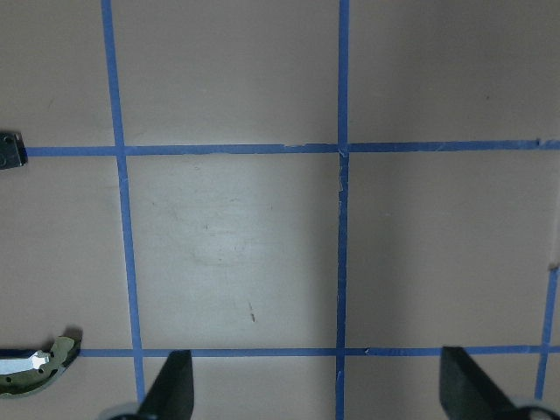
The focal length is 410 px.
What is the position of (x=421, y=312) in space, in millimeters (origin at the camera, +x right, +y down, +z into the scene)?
(162, 118, 472)

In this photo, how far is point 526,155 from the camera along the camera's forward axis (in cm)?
43.5

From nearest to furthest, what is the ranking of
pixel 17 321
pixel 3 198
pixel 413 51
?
pixel 413 51
pixel 3 198
pixel 17 321

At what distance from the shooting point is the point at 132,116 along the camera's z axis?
0.431 m

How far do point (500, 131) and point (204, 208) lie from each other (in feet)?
1.081

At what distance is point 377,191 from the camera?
44.4cm

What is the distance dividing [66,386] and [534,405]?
569mm

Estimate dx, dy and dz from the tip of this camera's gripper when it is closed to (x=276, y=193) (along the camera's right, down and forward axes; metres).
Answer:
(-0.018, -0.077, 0.286)

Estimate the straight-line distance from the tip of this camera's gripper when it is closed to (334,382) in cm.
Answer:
36.7

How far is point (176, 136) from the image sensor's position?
1.425ft

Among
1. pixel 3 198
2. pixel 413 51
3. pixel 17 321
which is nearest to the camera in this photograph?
pixel 413 51

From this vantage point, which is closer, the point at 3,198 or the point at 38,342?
the point at 3,198

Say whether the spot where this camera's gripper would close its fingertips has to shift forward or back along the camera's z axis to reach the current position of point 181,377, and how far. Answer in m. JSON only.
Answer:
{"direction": "back", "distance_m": 0.030}

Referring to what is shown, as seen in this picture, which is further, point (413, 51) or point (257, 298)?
point (257, 298)

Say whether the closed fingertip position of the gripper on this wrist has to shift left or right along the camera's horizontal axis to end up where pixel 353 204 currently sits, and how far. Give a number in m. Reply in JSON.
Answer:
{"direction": "right", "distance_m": 0.067}

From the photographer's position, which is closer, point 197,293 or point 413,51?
point 413,51

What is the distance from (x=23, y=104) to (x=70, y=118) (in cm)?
5.1

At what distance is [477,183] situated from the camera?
442 mm

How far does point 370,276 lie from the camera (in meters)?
0.464

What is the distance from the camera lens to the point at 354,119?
16.91 inches

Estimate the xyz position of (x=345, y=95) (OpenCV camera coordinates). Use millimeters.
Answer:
(66, -121, 425)

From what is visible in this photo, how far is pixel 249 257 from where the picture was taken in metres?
0.461

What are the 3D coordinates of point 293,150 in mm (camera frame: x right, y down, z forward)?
(12, -66, 436)

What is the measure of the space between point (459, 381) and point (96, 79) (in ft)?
1.417

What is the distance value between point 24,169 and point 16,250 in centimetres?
9.5

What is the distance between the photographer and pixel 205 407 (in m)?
0.499

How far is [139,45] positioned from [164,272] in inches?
9.66
